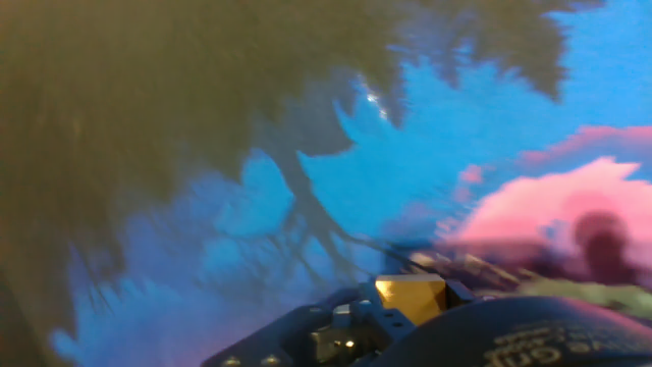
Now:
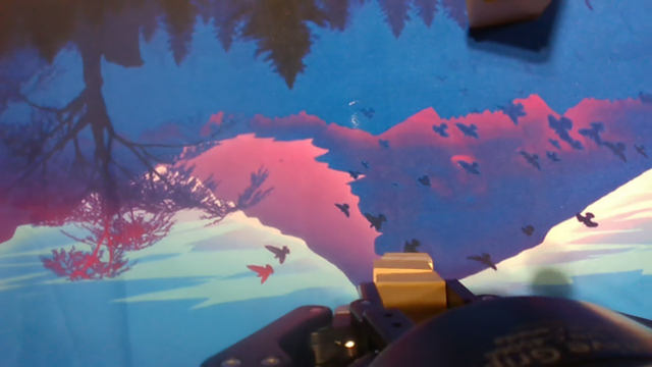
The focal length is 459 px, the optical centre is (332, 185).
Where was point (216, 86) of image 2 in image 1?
[456, 137]
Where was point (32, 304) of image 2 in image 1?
out of view
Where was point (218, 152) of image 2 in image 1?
[489, 217]
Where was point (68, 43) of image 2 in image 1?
[252, 151]
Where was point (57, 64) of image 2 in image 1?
[248, 181]
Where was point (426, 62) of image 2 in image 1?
out of view
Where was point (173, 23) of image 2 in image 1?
[374, 80]
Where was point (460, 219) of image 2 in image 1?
out of view
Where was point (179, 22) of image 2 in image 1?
[381, 76]
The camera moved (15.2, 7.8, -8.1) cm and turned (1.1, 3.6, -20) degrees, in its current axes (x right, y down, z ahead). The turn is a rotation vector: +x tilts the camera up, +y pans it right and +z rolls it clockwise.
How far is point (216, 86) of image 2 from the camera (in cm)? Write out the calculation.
Match in image 1: (456, 137)
Lens distortion: small
With the camera's turn undone = (456, 137) rotated by (-1.1, -3.6, 20) degrees = (433, 186)
Parallax in x = 433 - 216 = 217 px
Pixels from centre = 433 - 332 = 101 px
Depth = (focal length * move right - pixels from centre * move ahead) / parallax = (459 * 15.2 - 101 * (-8.1)) / 217 = (6976.8 - (-818.1)) / 217 = 7794.9 / 217 = 35.9 cm
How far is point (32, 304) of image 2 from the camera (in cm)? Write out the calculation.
Match in image 1: out of view, so can't triangulate
Depth by eye: about 37.0 cm
